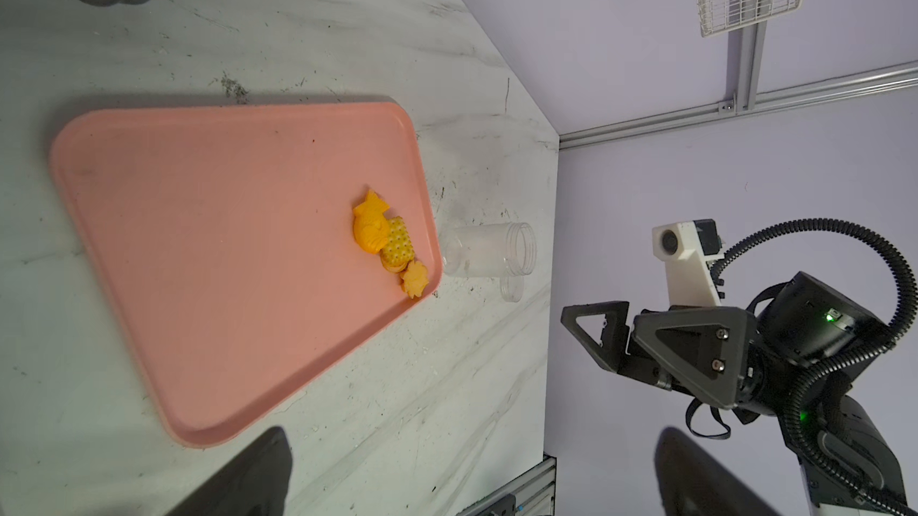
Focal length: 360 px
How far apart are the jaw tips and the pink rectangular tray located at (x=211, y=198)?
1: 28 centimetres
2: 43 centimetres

1

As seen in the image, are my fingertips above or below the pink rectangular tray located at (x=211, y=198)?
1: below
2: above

1

